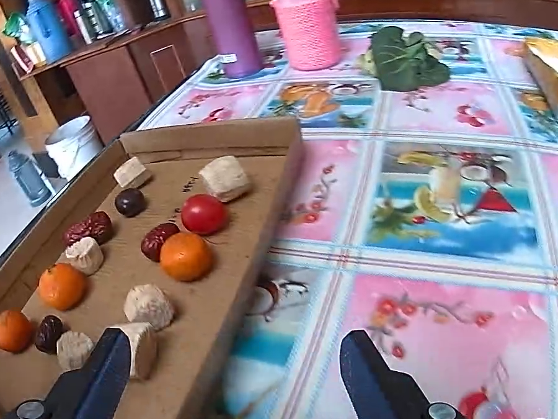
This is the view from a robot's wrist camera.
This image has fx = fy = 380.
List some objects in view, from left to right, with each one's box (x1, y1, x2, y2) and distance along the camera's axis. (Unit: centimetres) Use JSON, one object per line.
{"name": "blue plastic jug", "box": [7, 150, 53, 207], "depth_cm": 201.1}
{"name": "dried red date", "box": [33, 315, 65, 354], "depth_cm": 23.3}
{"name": "white bucket", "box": [45, 115, 103, 180], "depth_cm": 181.9}
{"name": "beige dried chunk", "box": [57, 331, 95, 371], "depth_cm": 21.0}
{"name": "dried red date", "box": [64, 210, 113, 246], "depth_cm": 30.4}
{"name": "beige dried chunk", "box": [65, 237, 105, 276], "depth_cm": 27.8}
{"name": "beige dried chunk", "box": [113, 323, 157, 380], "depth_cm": 19.9}
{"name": "beige dried chunk", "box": [114, 157, 151, 188], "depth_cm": 35.4}
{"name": "beige dried chunk", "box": [124, 284, 174, 330], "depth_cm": 21.6}
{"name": "dried red date", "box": [141, 222, 180, 262], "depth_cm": 26.8}
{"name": "red tomato", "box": [180, 194, 228, 235], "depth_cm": 27.1}
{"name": "beige dried chunk", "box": [199, 155, 250, 202], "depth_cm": 29.0}
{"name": "green leafy vegetable", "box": [371, 26, 450, 91], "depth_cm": 37.5}

